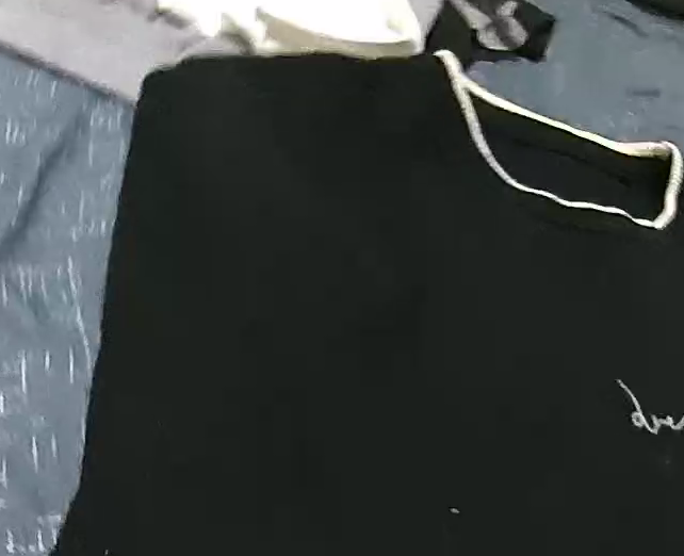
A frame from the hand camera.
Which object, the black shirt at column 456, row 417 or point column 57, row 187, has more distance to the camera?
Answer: point column 57, row 187
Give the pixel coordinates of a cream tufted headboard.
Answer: not visible
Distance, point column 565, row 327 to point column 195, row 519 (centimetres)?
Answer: 15.3
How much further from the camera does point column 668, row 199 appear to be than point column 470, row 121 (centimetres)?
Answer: 5.3
